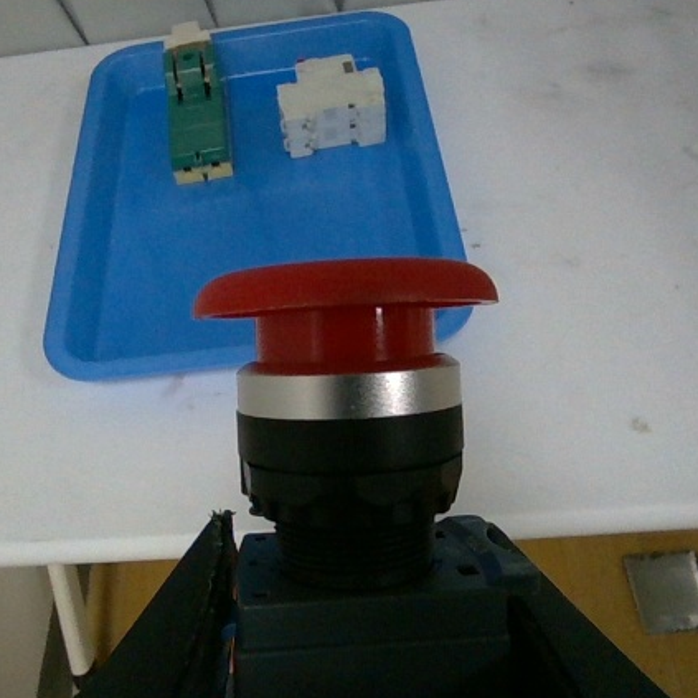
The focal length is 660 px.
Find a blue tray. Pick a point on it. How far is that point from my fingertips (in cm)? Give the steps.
Where the fingertips would meet: at (341, 519), depth ≈ 10.2 cm
Blue tray: at (146, 240), depth ≈ 49.0 cm
Ahead = object depth − fingertip depth = 49.0 − 10.2 = 38.8 cm
Right of the fingertips ≈ -11.1 cm
Down from the fingertips ≈ -12.6 cm
Straight-line distance = √(ahead² + right² + down²) = √(38.8² + (-11.1)² + (-12.6)²) = 42.3 cm
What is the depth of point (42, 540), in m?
0.385
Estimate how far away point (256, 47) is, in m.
0.560
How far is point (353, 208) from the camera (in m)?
0.478
